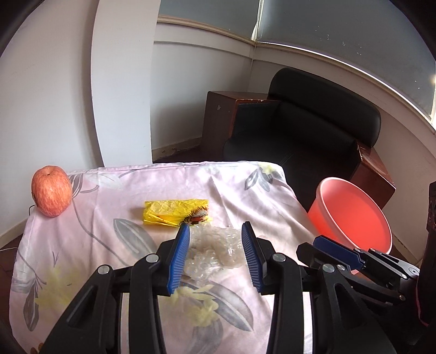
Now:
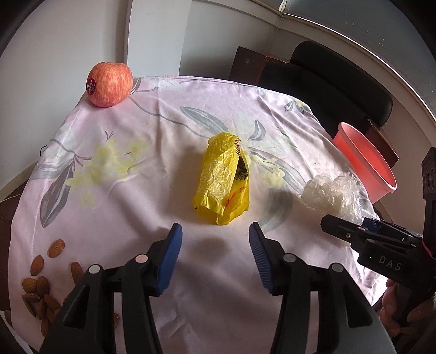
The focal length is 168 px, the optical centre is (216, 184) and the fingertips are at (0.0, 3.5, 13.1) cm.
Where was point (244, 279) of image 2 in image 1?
out of view
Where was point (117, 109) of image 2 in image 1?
[61, 222]
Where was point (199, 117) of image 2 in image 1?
[130, 235]
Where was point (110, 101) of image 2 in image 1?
[54, 214]
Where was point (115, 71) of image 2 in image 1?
[48, 185]
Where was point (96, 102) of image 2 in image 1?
[44, 213]
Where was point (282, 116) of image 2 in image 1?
[237, 204]
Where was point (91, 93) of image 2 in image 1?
[37, 205]
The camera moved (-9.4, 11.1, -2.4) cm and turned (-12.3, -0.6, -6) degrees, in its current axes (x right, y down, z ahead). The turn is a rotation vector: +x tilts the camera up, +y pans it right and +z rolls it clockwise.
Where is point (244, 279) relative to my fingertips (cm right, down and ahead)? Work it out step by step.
Match in image 1: out of view, so can't triangulate
Estimated depth ≈ 11.4 cm
Right of the camera ≈ 2.2 cm
Down from the camera ≈ 7.3 cm
From the fingertips = (right, down, depth) - fingertips = (2.2, 7.3, 11.4) - (0.0, 3.5, 13.1) = (2.2, 3.8, -1.7) cm
Would the fingertips close on that exact spot? no
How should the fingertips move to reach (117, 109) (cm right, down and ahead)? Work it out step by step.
Match in image 1: (61, 222)
Lens distortion: too large to triangulate
Estimated depth ≈ 20.9 cm
Right of the camera ≈ -15.4 cm
Down from the camera ≈ -11.7 cm
From the fingertips = (right, down, depth) - fingertips = (-15.4, -11.7, 20.9) - (0.0, 3.5, 13.1) = (-15.4, -15.2, 7.8) cm
Would the fingertips close on that exact spot? no
